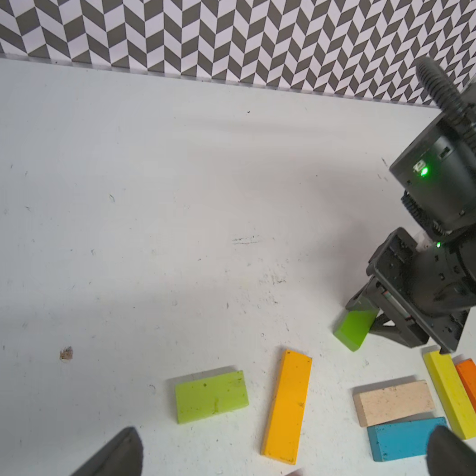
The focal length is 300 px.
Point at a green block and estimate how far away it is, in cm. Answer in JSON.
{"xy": [213, 395], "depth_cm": 26.0}
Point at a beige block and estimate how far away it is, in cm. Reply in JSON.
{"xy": [385, 405], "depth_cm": 30.7}
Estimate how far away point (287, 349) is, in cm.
30.1
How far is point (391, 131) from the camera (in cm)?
59.1
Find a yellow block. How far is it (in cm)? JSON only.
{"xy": [292, 389], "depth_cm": 28.5}
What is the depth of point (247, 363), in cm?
29.6
